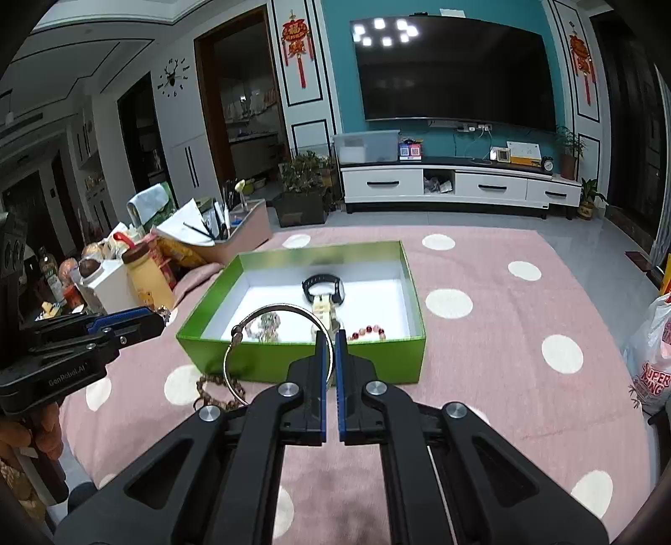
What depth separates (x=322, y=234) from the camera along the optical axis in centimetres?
61.7

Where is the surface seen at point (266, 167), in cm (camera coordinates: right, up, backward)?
(-97.7, 157.6, -356.3)

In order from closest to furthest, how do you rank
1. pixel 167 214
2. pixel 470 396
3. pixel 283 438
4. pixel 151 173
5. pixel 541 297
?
pixel 283 438 → pixel 470 396 → pixel 541 297 → pixel 167 214 → pixel 151 173

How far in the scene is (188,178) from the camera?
2.56 metres

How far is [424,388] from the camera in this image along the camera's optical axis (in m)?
0.24

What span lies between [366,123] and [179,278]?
1.89 m

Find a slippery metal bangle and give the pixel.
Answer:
(269, 336)

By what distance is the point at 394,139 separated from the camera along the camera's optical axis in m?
1.60

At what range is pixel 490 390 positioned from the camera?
0.718ft

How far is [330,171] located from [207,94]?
1652 millimetres

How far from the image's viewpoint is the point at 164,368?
307 millimetres

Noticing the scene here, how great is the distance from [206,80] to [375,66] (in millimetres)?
1742

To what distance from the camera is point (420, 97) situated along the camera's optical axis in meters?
1.56

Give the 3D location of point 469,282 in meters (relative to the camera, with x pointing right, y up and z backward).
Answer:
(0.227, -0.017, -0.382)

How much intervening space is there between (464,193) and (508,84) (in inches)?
41.64

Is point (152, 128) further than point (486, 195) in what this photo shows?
Yes

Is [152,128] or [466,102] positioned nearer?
[466,102]

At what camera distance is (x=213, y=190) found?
101.24 inches
